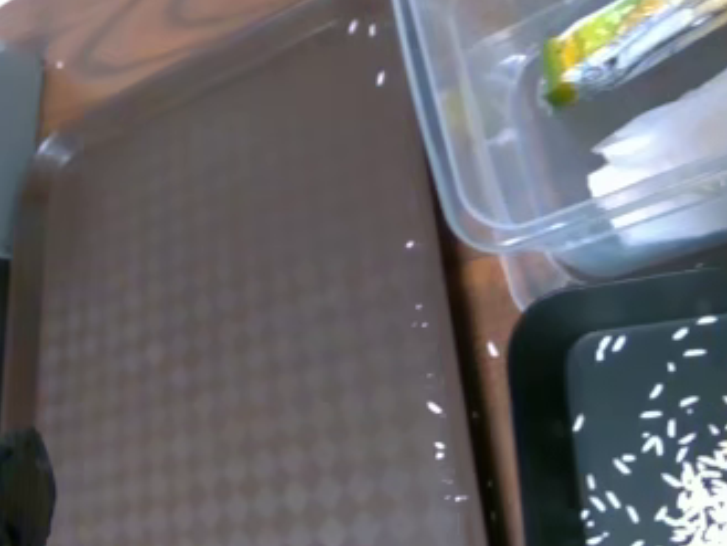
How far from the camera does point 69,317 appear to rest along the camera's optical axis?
0.45 m

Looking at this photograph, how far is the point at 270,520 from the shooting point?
0.34m

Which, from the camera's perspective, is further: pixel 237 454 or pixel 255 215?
pixel 255 215

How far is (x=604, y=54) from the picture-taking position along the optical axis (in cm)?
27.4

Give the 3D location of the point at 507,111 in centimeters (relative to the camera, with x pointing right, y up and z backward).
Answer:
(6.6, 7.4, -32.2)

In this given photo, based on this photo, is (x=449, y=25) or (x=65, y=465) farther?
(x=65, y=465)

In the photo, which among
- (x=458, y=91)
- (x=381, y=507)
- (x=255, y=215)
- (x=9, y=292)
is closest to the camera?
(x=458, y=91)

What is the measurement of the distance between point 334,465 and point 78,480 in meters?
0.17

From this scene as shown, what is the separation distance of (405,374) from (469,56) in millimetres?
140

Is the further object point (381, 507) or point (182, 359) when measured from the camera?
point (182, 359)

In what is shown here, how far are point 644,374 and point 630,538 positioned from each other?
59 mm

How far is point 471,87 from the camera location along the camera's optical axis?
25.3 centimetres

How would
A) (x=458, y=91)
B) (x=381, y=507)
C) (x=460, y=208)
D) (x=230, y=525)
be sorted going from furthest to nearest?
(x=230, y=525) > (x=381, y=507) > (x=458, y=91) > (x=460, y=208)

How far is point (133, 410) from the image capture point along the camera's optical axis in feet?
1.33

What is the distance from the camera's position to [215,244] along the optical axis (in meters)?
0.40

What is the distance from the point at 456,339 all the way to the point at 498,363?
2.2 cm

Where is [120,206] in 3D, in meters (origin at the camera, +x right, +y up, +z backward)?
(-0.150, 0.042, -0.448)

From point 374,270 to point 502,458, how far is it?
10.4cm

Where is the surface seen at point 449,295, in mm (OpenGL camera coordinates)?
(39, -9, -320)

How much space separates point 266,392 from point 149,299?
0.342 ft

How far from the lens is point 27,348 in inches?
18.20

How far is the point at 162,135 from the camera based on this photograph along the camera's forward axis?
0.44 metres

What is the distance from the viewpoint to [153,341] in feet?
1.34
